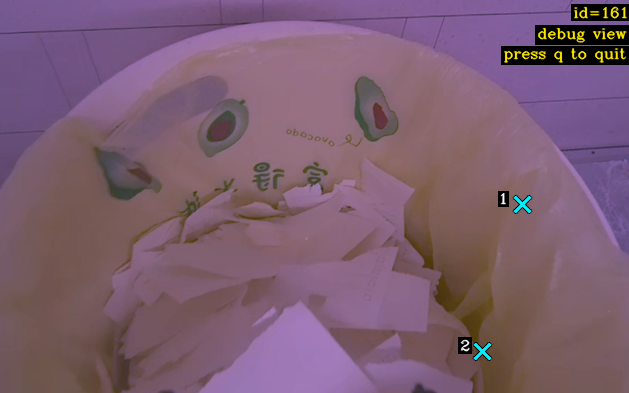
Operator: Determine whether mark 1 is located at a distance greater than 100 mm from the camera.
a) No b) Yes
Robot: b
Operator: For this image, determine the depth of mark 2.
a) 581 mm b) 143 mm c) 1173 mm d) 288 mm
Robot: d
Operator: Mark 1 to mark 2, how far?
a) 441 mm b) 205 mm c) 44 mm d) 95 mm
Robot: d
